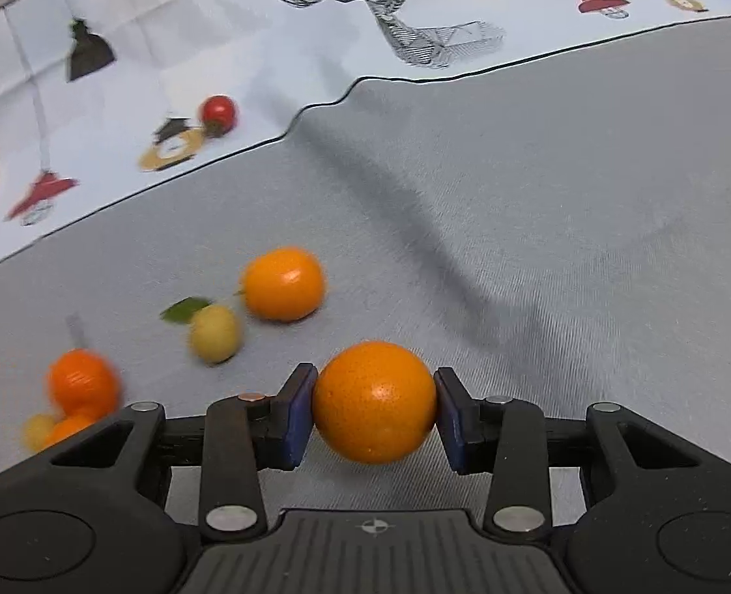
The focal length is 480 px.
Operator: Is the grey cloth at (382,178) farther from the camera than the orange at (372,400), or is it the other way around?
Robot: The grey cloth, it's more distant.
Operator: Find the depth of the spot at (73,336). Give it in mm.
Robot: About 255 millimeters from the camera.
Operator: Which one is closer up, the spot at (352,517) or the spot at (724,182)?
Robot: Looks like the spot at (352,517).
Operator: Work out how far the spot at (211,384) is from the camera's viewpoint. Give it in mm.
Robot: Close to 221 millimeters.
